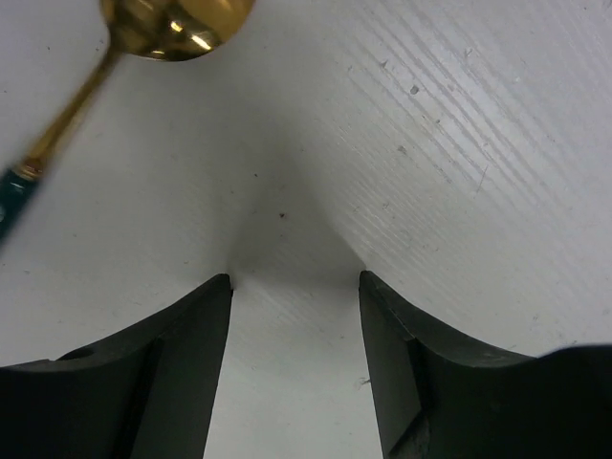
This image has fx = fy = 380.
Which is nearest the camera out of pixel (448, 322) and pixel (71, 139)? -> pixel (71, 139)
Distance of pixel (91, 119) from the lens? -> 12.8 cm
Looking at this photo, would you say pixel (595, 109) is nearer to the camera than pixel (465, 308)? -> yes
